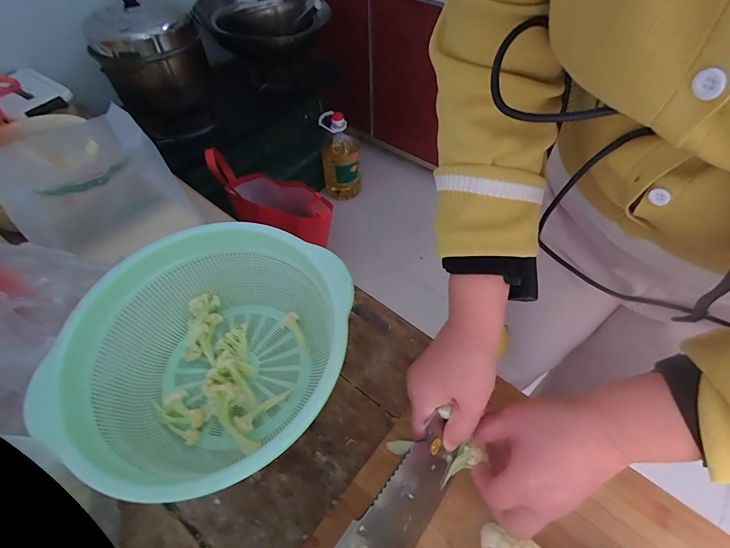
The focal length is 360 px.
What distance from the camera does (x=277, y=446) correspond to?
0.30 meters

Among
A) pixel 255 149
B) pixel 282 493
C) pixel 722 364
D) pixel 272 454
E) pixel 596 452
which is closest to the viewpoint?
pixel 722 364

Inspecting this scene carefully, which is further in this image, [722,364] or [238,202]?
[238,202]

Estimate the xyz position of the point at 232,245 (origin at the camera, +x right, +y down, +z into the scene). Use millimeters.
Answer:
(-167, -36, 457)

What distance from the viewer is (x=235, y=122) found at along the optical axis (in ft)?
3.90

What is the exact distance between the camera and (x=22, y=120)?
2.727ft

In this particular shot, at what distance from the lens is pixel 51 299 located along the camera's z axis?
51.8 cm

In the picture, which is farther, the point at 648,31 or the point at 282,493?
the point at 282,493

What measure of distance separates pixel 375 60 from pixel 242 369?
1.39 meters

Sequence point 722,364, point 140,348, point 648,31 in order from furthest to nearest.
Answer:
point 140,348, point 722,364, point 648,31

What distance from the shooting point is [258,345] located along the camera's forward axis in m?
0.48

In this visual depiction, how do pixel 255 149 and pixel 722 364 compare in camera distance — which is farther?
pixel 255 149

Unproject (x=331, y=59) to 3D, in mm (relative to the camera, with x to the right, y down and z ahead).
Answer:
(-134, -844, 1433)

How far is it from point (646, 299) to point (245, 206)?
99.3cm

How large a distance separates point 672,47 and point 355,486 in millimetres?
401

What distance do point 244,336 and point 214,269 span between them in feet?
0.32

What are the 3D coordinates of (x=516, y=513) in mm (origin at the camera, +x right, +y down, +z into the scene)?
(125, 197, 300)

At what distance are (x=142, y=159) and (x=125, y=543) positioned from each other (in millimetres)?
576

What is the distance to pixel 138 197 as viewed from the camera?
2.414ft

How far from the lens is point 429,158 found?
1.65 metres

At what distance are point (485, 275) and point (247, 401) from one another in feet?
1.00

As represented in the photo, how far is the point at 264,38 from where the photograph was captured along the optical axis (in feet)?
3.67

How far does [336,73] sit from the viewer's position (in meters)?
1.48
